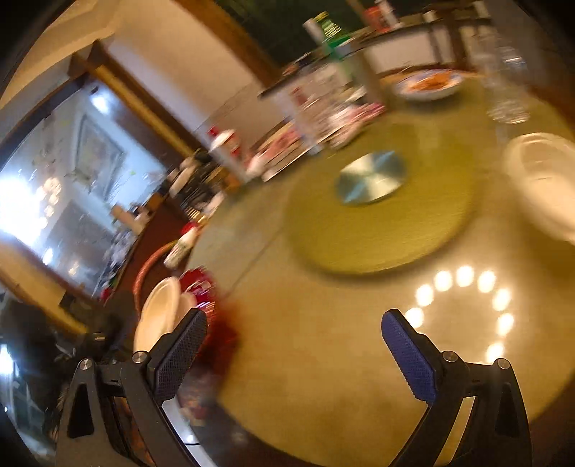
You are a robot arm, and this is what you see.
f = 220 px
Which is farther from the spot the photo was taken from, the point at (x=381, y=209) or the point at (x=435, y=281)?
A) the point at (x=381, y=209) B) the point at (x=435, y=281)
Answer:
A
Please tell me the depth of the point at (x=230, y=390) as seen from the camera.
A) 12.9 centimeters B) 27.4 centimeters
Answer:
B
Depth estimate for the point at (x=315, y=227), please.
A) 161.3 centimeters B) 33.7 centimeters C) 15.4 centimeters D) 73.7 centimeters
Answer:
B
